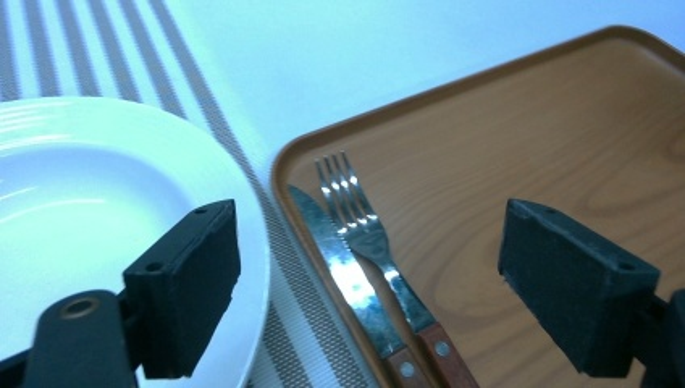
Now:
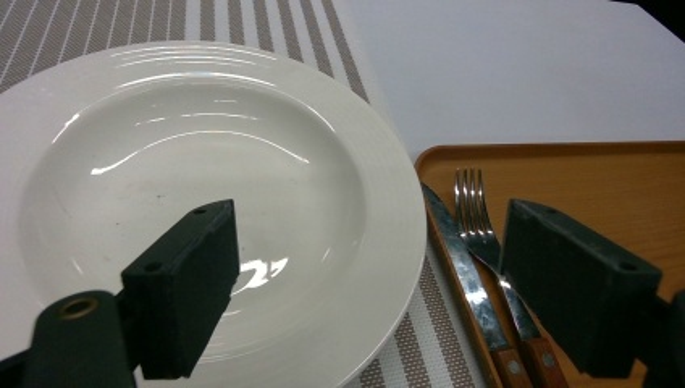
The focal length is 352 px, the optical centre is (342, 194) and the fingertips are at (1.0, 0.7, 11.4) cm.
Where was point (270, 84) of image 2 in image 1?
[63, 136]
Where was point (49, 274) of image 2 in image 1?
out of view
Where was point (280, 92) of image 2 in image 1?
[75, 142]
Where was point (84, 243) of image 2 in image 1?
out of view
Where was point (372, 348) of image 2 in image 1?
out of view
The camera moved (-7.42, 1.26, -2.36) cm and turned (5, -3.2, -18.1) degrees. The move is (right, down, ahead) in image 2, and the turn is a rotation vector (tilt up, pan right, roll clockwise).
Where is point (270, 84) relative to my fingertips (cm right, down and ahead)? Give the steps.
Same point in image 1: (63, 136)
Lens distortion: small
Corrected for the turn = (63, 136) rotated by (-5, 3.2, 18.1) degrees = (123, 93)
Disparity in x = 123 - 270 = -147 px
Pixels from centre = 123 - 342 = -219 px
Depth = (focal length · move right - pixels from centre · move ahead) / disparity = (352 · (-7.42) - (-219) · (-2.36)) / (-147) = (-2611.84 - 516.84) / (-147) = -3128.68 / (-147) = 21.3 cm
Right of the camera = (x - centre x) · depth / focal length = (270 - 342) · 21.3 / 352 = -4.4 cm
Down from the camera = (y - centre y) · depth / focal length = (84 - 194) · 21.3 / 352 = -6.7 cm
Offset = (right, down, depth) - fingertips = (-4.4, -6.7, 21.3) - (1.0, 0.7, 11.4) = (-5.4, -7.4, 9.9) cm
Would the fingertips close on that exact spot? no
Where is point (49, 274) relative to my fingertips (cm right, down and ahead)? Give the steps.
Same point in image 1: out of view, so can't triangulate
Estimated depth ≈ 13.6 cm
Right of the camera ≈ -11.5 cm
Down from the camera ≈ 3.1 cm
Offset = (right, down, depth) - fingertips = (-11.5, 3.1, 13.6) - (1.0, 0.7, 11.4) = (-12.5, 2.4, 2.2) cm
Would the fingertips close on that exact spot? no
